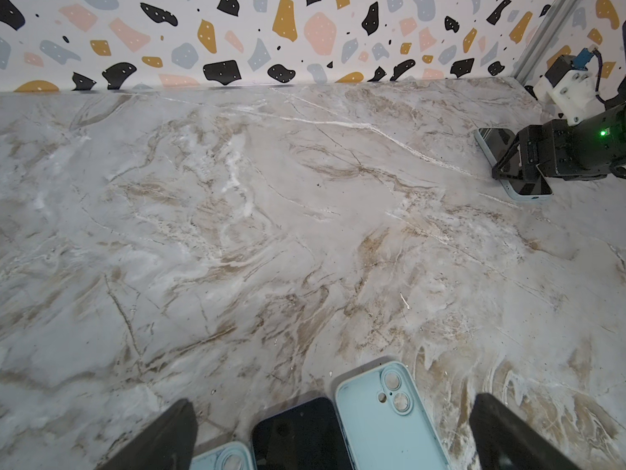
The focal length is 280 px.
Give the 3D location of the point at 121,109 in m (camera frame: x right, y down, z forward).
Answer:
(-0.266, -0.162, 0.430)

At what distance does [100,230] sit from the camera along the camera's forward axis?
12.61 inches

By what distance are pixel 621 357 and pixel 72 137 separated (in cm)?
70.6

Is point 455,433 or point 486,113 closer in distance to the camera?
point 455,433

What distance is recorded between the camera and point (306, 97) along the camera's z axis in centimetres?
49.7

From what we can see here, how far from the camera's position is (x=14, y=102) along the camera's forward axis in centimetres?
41.4

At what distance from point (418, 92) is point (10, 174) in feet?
2.00

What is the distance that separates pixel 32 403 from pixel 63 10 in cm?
43.6

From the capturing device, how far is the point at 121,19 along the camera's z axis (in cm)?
42.4

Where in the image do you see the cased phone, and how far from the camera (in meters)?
(497,141), 0.471 meters

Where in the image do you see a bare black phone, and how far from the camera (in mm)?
(301, 447), 217 mm

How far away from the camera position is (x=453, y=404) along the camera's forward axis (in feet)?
0.82

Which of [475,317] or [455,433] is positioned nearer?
[455,433]

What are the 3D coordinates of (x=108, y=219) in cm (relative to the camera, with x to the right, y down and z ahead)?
(-22.2, -1.5, 32.8)

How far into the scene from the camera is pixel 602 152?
1.006ft

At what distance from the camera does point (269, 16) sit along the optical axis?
465 millimetres

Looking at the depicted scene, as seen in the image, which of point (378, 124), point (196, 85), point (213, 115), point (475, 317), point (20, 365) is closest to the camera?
point (20, 365)

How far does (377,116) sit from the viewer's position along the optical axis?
489 mm

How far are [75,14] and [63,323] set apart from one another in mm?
377
